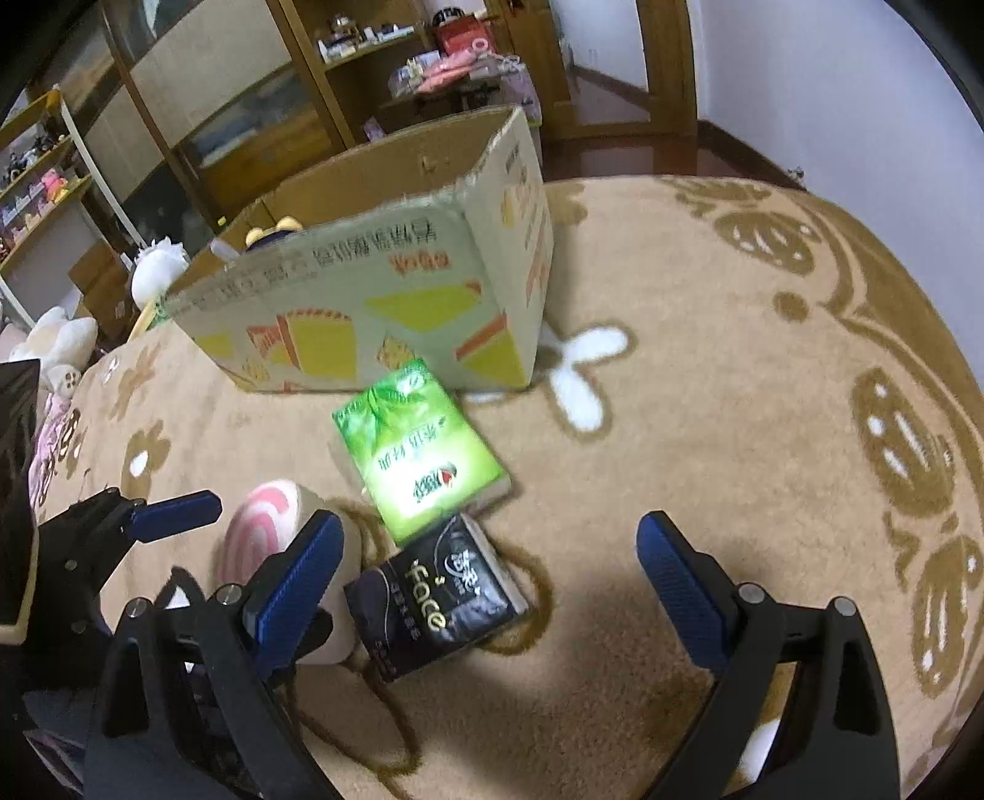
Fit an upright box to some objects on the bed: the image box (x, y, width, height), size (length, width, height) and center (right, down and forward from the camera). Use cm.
green tissue pack: [333, 359, 177, 187], [7.0, 5.1, 3.9], [-3.0, 2.6, 16.6] cm

